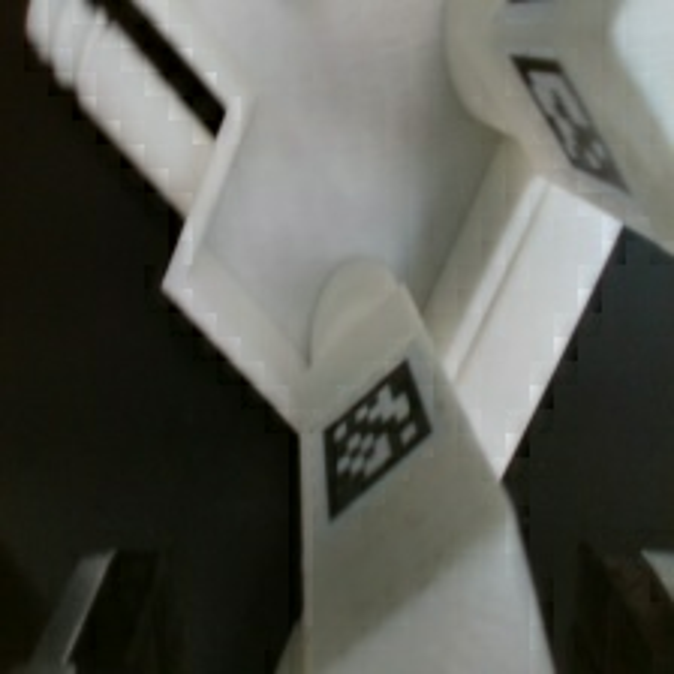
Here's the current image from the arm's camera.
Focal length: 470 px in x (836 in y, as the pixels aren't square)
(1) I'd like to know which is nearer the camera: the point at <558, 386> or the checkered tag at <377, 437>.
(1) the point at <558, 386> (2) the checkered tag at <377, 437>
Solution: 2
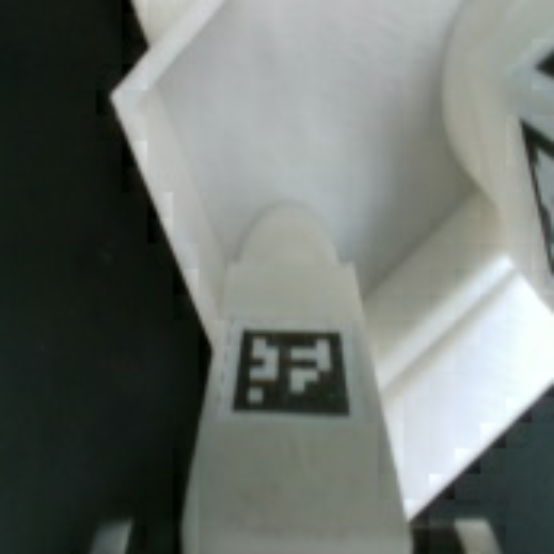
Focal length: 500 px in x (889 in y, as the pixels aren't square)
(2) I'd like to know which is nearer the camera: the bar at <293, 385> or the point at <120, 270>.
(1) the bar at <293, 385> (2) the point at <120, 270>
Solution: 1
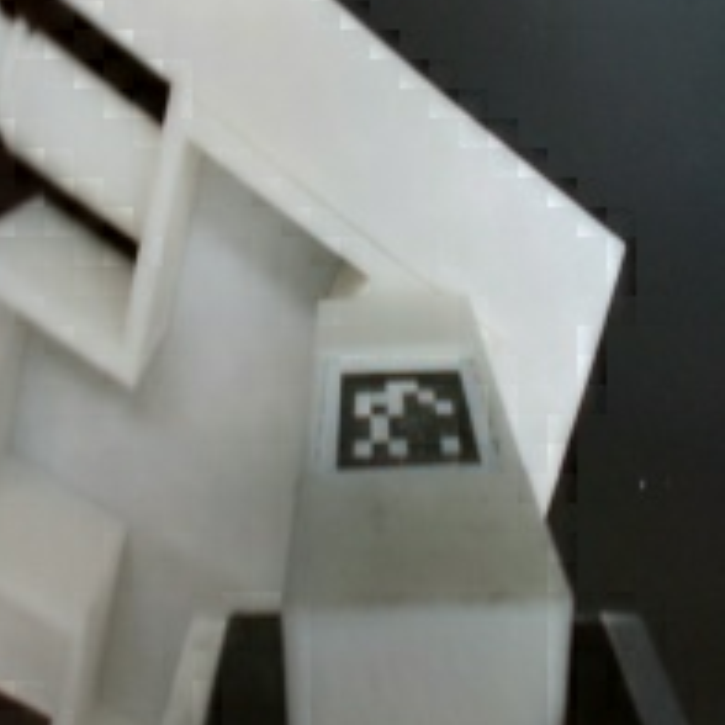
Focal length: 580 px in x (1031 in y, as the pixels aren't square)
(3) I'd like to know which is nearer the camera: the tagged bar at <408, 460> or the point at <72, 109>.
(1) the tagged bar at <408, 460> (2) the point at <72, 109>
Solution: 1
